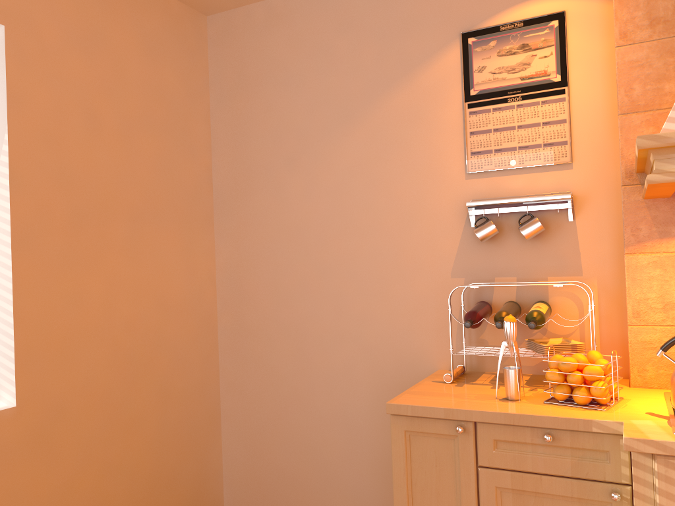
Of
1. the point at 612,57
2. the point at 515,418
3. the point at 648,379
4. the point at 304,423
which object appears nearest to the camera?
the point at 515,418

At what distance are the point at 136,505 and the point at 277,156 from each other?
1726mm

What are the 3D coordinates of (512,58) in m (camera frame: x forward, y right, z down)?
(2.41, 0.72, -0.80)

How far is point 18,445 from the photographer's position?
2074mm

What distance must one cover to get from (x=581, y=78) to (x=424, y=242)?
2.96 ft

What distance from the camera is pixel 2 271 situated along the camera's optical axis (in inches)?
82.7

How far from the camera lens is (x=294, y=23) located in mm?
2875

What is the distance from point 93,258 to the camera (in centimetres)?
239

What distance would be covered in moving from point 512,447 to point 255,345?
1.51 m

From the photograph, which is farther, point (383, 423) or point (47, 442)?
point (383, 423)

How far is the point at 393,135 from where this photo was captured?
2.64m

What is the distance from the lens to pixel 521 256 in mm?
2398

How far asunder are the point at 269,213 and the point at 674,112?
1.85 meters

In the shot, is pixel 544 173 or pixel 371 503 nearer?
pixel 544 173

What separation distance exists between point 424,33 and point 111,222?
1.59 metres

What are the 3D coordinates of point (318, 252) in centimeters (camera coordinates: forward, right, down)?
(282, -9, 0)

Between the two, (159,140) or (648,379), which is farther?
(159,140)

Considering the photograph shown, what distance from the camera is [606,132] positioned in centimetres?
225

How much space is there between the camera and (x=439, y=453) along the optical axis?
195 centimetres

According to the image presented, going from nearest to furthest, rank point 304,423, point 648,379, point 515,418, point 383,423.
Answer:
point 515,418
point 648,379
point 383,423
point 304,423

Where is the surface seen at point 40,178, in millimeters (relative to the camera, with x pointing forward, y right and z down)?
(2193, -1114, -278)

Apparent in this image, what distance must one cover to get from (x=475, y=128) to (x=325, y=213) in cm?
79

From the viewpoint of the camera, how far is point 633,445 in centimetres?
153
